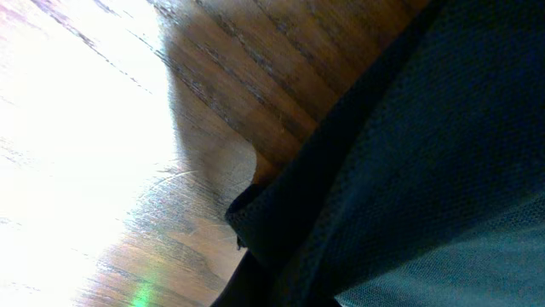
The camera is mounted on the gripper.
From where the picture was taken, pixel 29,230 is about 0.091 m away.
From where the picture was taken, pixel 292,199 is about 0.070 m away.
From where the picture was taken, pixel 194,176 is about 0.077 m away.
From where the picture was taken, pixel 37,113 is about 0.065 m away.
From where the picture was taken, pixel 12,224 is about 0.089 m away.
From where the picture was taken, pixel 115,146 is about 0.071 m away.
